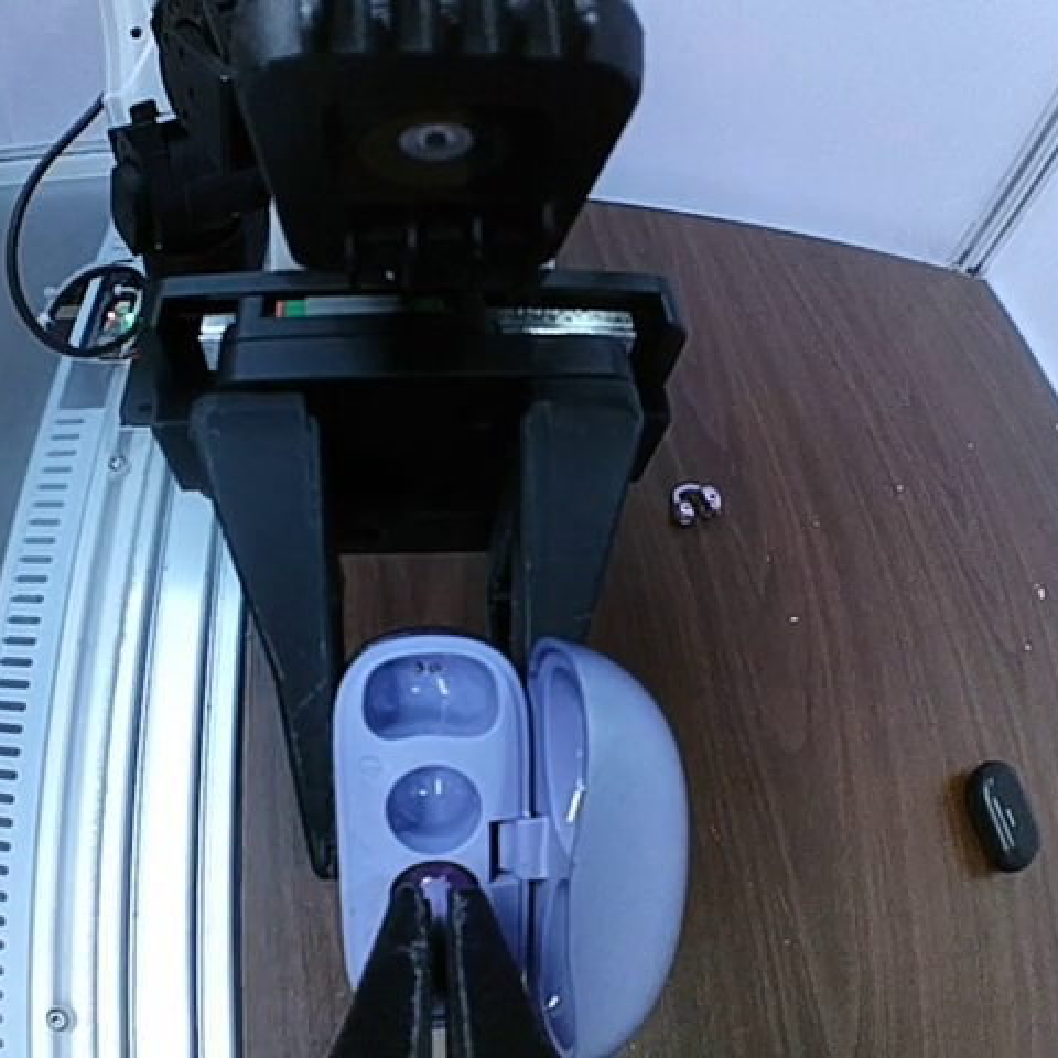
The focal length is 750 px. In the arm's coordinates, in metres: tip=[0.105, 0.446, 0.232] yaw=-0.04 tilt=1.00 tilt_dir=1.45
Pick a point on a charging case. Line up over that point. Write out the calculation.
Charging case: at (543, 787)
Where the gripper would land: (374, 948)
Gap right in the image ~ 0.014 m
Gap up in the image ~ 0.018 m
Image right, in the arm's axes = (cos(yaw), sin(yaw)) = (cos(-0.04), sin(-0.04)) = (0.999, -0.040)
Image up, in the arm's axes = (-sin(yaw), cos(yaw)) = (0.040, 0.999)
Move = gap right * image right + gap up * image up = 0.014 * (0.999, -0.040) + 0.018 * (0.040, 0.999) = (0.015, 0.017) m
New position = tip + move = (0.105, 0.446) + (0.015, 0.017) = (0.120, 0.463) m
Length of the move = sqrt(0.015**2 + 0.017**2) = 0.023 m
Lined up before moving (within 0.02 m)? 0.023 >= 0.02, so no
